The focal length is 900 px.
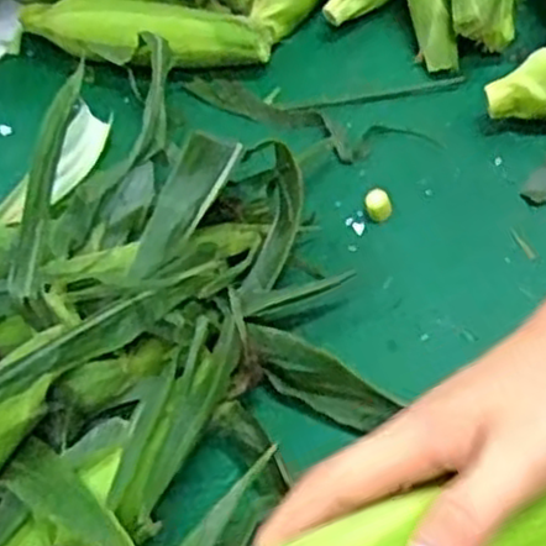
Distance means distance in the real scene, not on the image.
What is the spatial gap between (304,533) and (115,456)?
0.237m

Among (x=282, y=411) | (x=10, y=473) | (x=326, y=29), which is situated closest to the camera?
(x=10, y=473)

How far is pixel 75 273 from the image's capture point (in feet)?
1.939

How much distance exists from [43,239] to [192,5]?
28.7 centimetres

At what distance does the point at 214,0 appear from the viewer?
0.795 m

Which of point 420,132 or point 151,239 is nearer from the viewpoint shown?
point 151,239

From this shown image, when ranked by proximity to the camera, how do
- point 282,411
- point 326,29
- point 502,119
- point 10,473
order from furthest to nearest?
point 326,29 → point 502,119 → point 282,411 → point 10,473

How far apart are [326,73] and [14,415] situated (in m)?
0.395

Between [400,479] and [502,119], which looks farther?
[502,119]

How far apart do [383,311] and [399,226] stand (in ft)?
0.249

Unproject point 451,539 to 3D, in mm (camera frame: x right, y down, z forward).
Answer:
(58, 86, 289)

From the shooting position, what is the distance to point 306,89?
2.496ft

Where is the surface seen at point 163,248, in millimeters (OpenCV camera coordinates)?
(-69, -16, 590)

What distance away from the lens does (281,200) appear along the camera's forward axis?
0.606 metres

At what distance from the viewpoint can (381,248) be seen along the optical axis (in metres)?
0.648

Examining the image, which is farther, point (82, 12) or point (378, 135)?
point (82, 12)

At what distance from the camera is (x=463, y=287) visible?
625 millimetres

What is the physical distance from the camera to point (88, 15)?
79.3cm

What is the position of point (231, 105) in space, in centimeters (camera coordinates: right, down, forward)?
(-3.4, -14.3, 76.9)

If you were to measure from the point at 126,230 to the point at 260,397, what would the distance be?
0.149 meters

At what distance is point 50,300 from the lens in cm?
57.7

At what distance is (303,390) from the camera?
0.581 m

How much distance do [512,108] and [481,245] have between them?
0.117 metres
